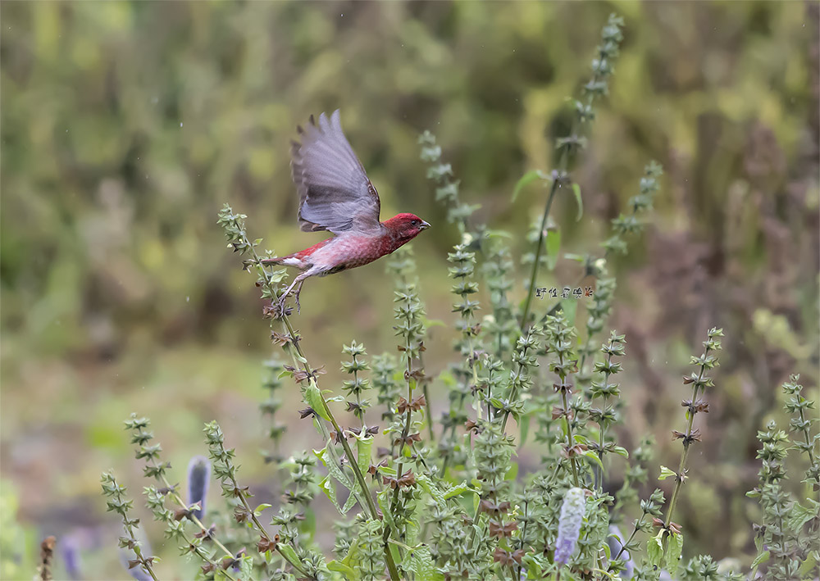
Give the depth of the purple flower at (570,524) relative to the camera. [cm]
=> I'd estimate 81.9 centimeters.
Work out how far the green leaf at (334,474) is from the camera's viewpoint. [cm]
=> The green leaf at (334,474) sits about 88.1 centimeters away.
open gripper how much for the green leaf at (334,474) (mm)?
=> Looks like 19 millimeters.
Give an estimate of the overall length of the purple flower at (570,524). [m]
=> Estimated 0.049 meters.
